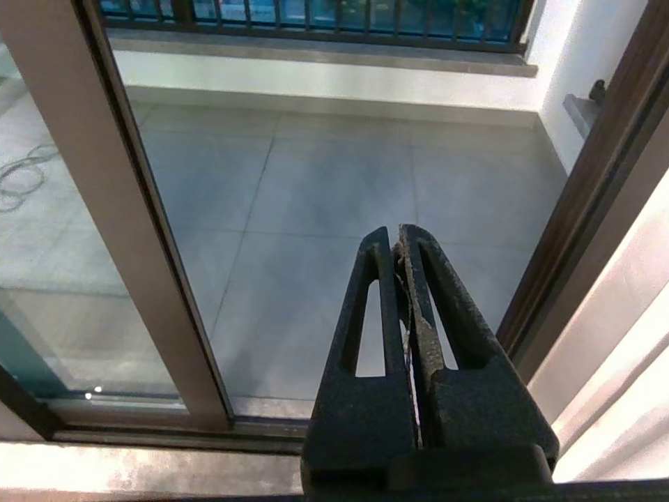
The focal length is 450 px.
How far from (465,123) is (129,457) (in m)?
1.776

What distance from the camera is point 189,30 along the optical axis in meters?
1.963

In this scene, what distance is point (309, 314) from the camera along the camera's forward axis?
1.297 m

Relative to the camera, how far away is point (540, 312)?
2.076 feet

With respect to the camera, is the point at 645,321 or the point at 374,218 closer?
the point at 645,321

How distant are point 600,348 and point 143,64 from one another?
2.068 m

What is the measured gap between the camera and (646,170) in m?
0.408

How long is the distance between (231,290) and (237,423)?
16.73 inches

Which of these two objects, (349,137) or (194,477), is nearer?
(194,477)

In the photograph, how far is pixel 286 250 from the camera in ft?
4.820

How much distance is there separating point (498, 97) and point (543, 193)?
590 mm

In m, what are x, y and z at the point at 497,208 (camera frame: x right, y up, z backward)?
(0.604, 0.159, -1.607)

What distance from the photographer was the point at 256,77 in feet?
6.494

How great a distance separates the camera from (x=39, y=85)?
1.559 feet

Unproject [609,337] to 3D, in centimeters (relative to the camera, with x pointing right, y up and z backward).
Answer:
(32.4, -10.1, -50.1)

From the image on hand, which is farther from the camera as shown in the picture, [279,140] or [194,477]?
[279,140]

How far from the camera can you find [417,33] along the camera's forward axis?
198.1 centimetres
